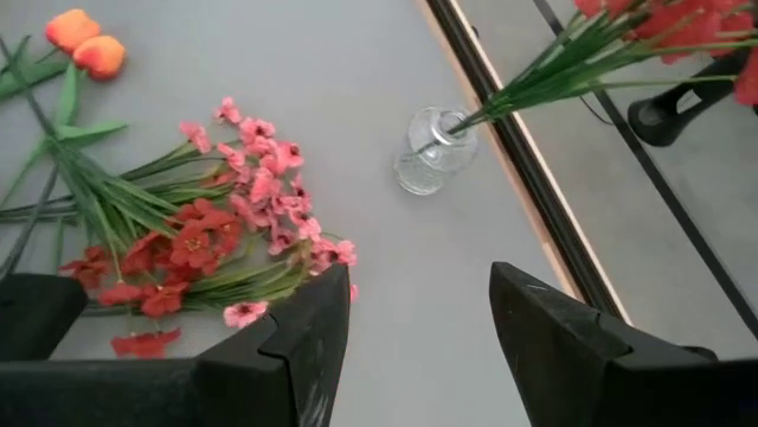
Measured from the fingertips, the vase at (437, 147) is 26.3 centimetres away.
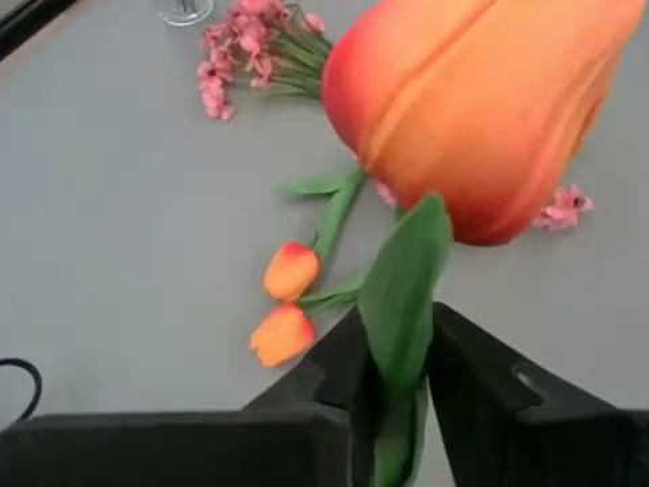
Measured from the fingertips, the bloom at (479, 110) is 5.4 centimetres away.
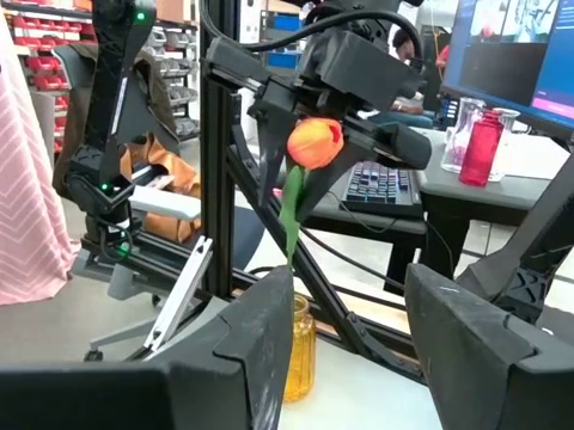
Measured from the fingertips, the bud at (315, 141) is 19.1 centimetres away.
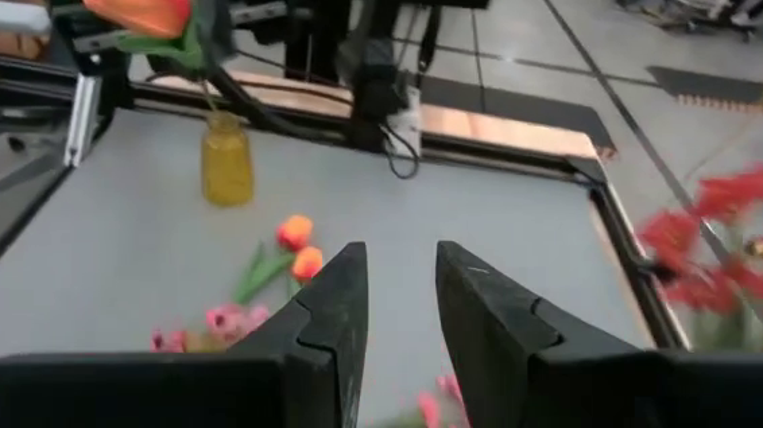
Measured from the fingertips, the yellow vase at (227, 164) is 44.6 centimetres away.
